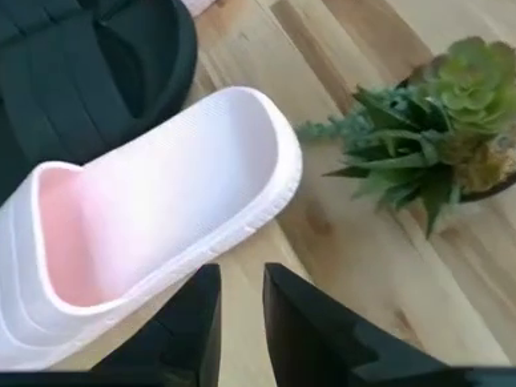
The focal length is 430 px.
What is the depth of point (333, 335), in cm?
6.8
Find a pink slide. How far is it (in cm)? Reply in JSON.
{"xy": [107, 228], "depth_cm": 25.5}
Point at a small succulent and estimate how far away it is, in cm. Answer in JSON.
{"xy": [470, 80], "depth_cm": 27.7}
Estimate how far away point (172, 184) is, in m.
0.242
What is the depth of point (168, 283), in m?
0.238
